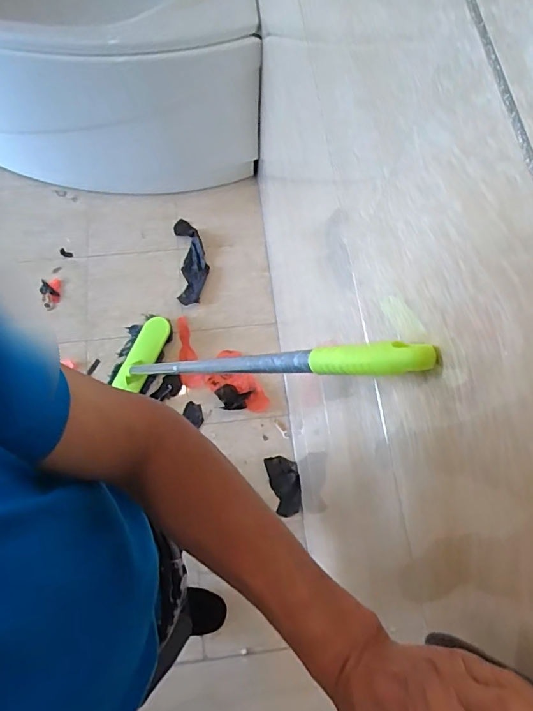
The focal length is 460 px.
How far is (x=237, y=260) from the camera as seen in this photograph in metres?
1.382

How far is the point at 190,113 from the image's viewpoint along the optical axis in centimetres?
106.4

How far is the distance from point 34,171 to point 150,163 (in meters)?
0.295

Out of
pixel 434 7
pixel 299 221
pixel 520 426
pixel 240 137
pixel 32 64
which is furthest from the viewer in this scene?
pixel 299 221

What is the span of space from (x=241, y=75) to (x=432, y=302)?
0.924 m

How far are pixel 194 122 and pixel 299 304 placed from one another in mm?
553

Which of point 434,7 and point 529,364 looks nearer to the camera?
point 529,364

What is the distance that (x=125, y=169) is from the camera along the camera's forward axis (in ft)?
3.916

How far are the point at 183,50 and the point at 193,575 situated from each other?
115.6cm

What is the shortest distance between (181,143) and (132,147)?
0.403 ft

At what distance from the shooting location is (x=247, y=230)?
1.403 metres

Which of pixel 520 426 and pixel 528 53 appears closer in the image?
pixel 528 53

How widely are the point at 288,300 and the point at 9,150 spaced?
0.804 metres

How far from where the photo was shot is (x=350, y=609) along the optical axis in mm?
314

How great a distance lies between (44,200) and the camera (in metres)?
1.233

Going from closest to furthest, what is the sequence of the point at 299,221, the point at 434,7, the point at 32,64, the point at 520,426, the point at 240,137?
the point at 520,426
the point at 434,7
the point at 32,64
the point at 240,137
the point at 299,221

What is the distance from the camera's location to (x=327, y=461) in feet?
4.085

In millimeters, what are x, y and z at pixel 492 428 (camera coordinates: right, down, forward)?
(140, 45, 282)

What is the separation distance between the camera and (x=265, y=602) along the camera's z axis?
0.994 ft

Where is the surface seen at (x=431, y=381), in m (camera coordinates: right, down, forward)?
(0.129, 0.021, 0.358)

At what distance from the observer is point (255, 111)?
3.836 ft

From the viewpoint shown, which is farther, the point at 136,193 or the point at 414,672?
the point at 136,193

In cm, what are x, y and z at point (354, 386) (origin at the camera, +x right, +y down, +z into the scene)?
(24.1, 8.5, 125.2)
